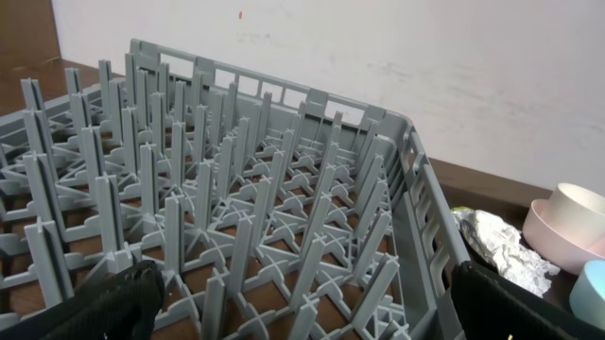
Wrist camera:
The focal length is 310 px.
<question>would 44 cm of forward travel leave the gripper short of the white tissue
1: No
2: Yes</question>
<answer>1: No</answer>
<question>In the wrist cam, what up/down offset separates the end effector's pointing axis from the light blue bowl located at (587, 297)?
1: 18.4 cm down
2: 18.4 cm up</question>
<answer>1: 18.4 cm down</answer>
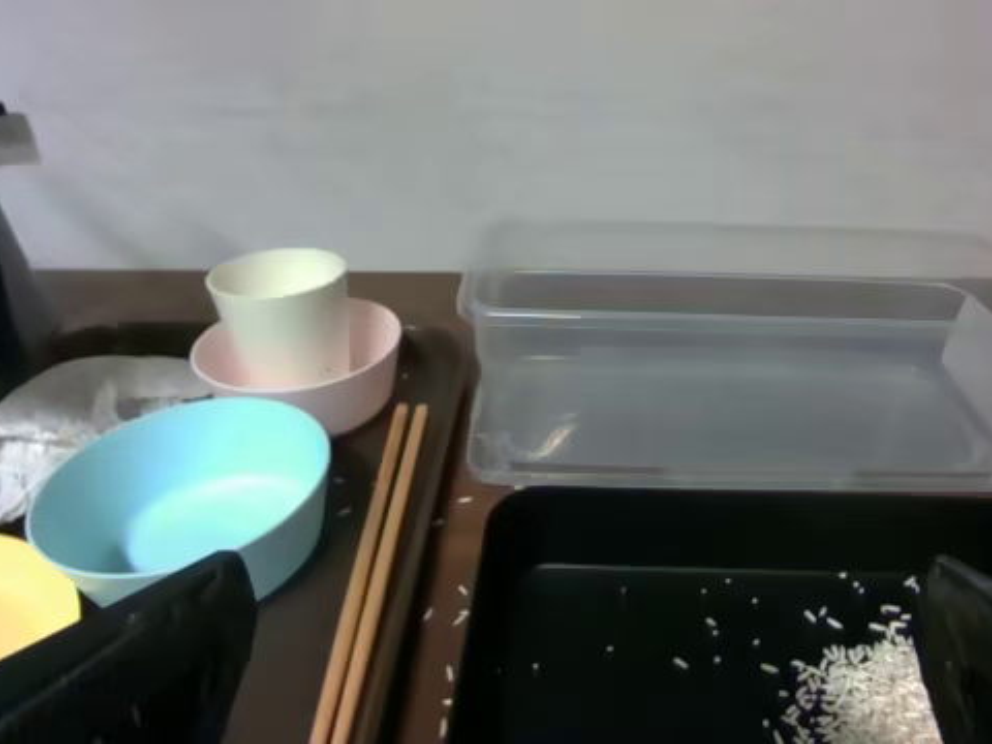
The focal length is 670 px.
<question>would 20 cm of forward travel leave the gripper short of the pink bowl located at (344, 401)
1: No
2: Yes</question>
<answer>2: Yes</answer>
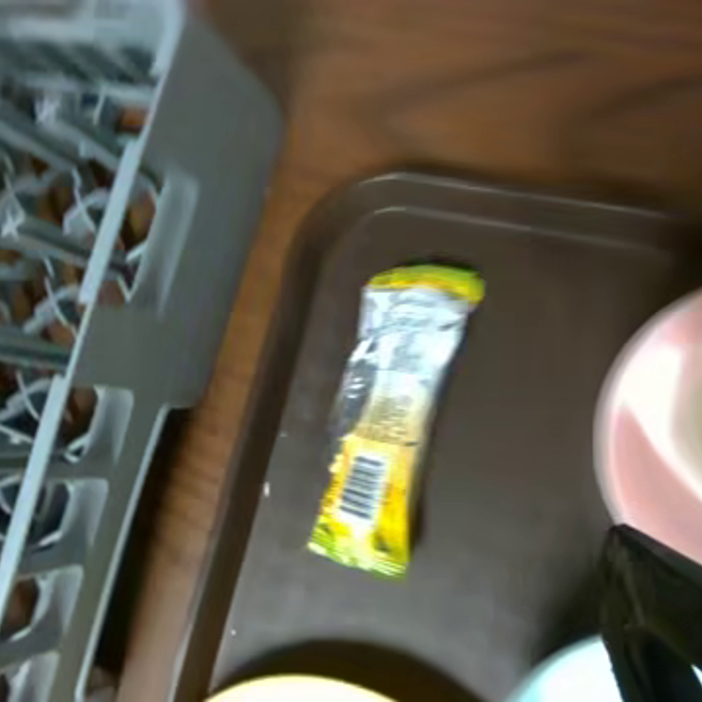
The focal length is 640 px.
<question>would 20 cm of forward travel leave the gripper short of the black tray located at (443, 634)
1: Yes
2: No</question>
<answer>2: No</answer>
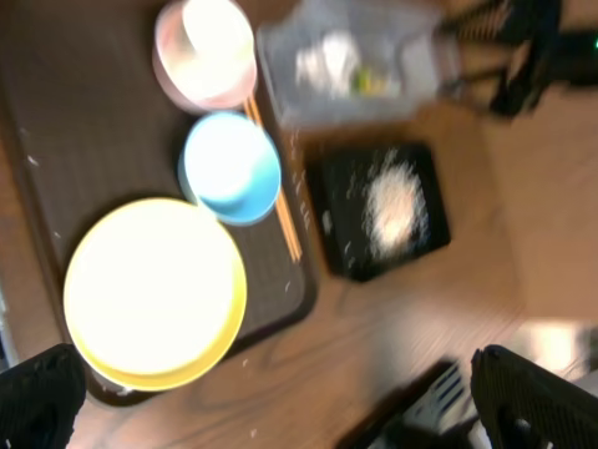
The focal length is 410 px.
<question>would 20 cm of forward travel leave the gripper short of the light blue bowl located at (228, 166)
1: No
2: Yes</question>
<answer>2: Yes</answer>
